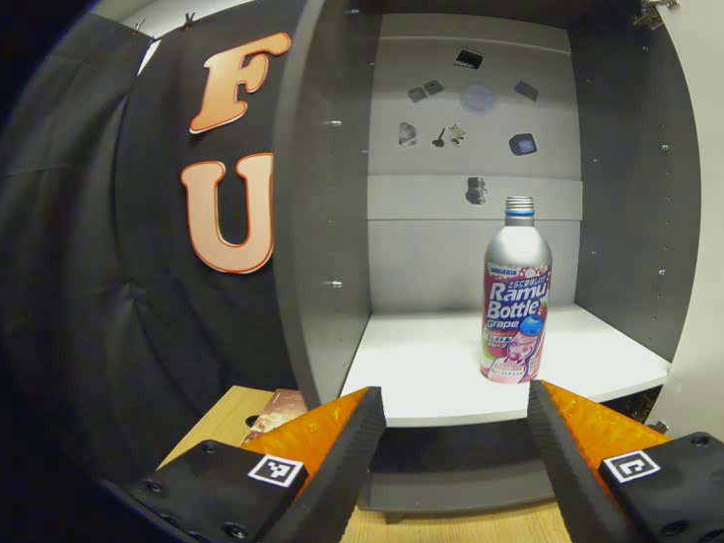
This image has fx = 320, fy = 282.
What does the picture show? An open gripper faces a grey cabinet with a Ramu Bottle grape drink on its white shelf, beside a black cloth with large letters on it.
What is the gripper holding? Nothing.
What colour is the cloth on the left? The cloth is black.
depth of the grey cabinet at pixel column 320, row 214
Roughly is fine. 26 cm
